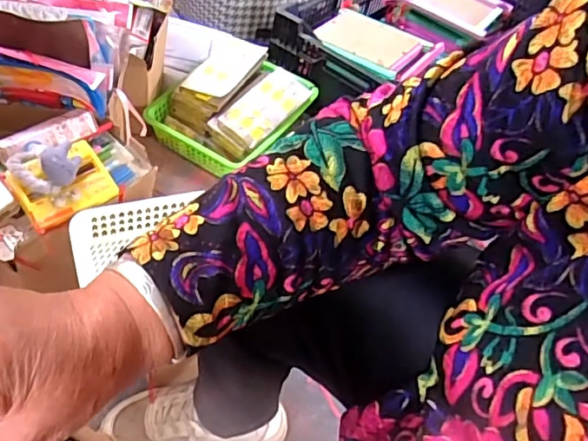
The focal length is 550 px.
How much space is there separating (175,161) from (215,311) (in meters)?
0.829

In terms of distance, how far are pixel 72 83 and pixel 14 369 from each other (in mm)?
603

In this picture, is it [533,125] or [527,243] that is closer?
[533,125]

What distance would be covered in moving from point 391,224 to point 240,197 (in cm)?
9.9

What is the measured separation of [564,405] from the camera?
0.783 feet

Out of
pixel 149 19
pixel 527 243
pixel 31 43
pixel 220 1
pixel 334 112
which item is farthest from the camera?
pixel 220 1

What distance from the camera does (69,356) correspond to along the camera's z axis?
0.226 m

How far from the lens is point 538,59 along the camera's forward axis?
0.830 feet

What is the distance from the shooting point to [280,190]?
318 mm

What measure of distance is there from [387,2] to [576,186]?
127.0 centimetres

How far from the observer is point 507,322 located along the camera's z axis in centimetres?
27.3

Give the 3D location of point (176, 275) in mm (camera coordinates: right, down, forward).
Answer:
(-60, 28, 272)

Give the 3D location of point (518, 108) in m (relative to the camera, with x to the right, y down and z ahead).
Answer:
(0.097, -0.050, 0.259)

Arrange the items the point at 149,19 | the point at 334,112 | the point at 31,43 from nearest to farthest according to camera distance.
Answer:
the point at 334,112 → the point at 31,43 → the point at 149,19

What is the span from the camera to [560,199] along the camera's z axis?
0.256 meters

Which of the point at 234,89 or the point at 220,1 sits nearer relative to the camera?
the point at 234,89

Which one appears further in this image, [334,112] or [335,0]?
[335,0]

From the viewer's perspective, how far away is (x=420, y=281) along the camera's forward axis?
43.8 centimetres

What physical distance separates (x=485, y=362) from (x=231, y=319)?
0.404 ft

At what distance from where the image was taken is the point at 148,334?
26.3cm

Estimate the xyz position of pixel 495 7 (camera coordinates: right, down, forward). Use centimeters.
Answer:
(47.4, -51.5, 139.2)

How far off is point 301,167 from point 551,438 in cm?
17.5

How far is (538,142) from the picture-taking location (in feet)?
0.844
